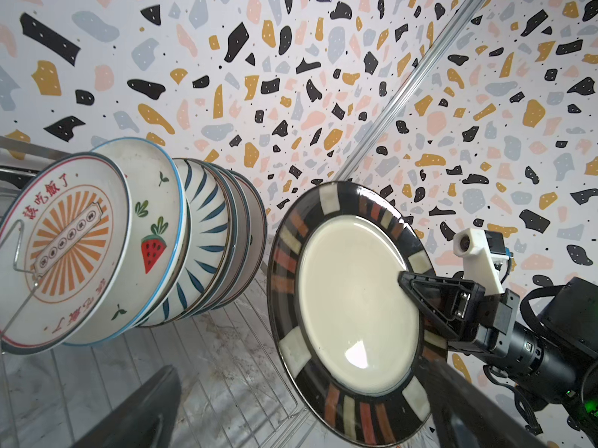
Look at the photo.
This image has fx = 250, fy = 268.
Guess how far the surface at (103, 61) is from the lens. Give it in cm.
36.7 centimetres
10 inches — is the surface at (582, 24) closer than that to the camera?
no
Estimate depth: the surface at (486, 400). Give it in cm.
7.0 centimetres
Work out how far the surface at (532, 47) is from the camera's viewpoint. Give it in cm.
63.3 centimetres
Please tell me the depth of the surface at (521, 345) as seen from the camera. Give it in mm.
254 millimetres
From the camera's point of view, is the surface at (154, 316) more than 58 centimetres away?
no
